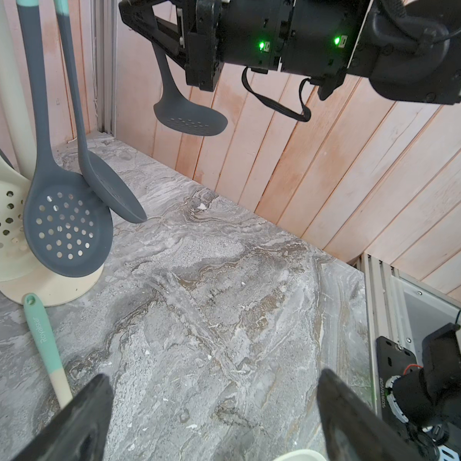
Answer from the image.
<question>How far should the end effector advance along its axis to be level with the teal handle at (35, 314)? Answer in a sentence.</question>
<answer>Along the tool axis, the teal handle at (35, 314) sits beyond the tool tip by 18.0 centimeters.</answer>
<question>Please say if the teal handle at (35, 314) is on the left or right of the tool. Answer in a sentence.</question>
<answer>The teal handle at (35, 314) lies to the gripper's left.</answer>
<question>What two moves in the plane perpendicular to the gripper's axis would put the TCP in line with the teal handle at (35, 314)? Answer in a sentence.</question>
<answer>The sideways and vertical offset from the gripper's axis to the teal handle at (35, 314) is 22.0 centimeters left and 13.6 centimeters down.</answer>
